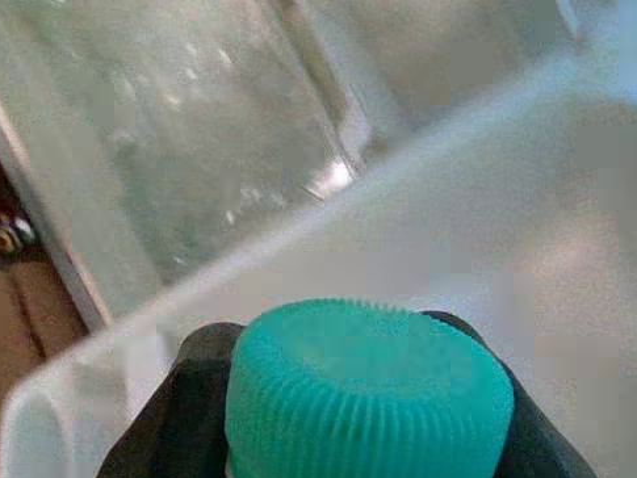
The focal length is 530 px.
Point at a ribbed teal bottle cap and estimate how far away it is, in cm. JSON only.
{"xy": [368, 412], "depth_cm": 5.4}
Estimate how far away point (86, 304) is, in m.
0.450
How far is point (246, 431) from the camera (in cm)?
5.8
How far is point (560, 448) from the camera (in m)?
0.061
